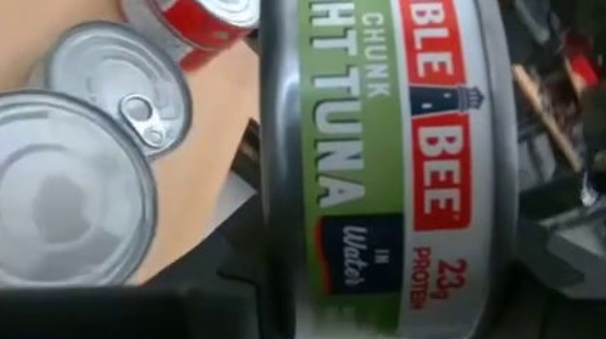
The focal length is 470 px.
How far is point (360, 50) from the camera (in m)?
0.07
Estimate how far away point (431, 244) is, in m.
0.07
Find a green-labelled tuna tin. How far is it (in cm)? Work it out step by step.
Pixel: (377, 124)
Endpoints: (262, 138), (516, 131)
Apparent size = sqrt((516 - 262)^2 + (138 - 131)^2) = 254 px
True size: about 3.6 cm
Depth = focal length * true size / apparent size = 470 * 3.6 / 254 = 6.7 cm
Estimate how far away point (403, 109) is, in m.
0.07
